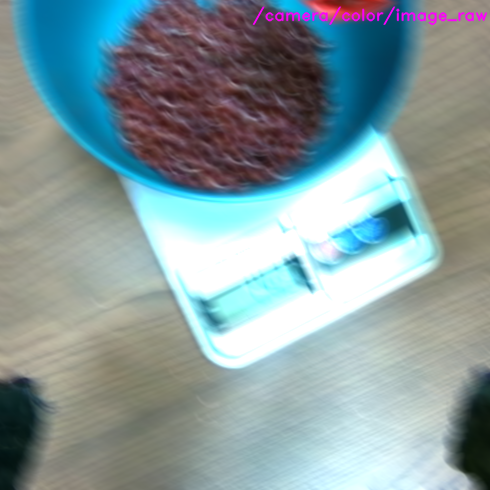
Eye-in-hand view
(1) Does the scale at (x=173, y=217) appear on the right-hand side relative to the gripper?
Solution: No.
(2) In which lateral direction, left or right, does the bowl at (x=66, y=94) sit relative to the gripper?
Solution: Left.
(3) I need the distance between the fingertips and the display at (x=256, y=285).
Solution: 166 millimeters.
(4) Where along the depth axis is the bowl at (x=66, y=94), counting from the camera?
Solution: 194 millimeters.
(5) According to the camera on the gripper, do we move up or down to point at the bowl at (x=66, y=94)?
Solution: Up.
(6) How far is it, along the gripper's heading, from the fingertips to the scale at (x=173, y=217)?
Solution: 165 millimeters.
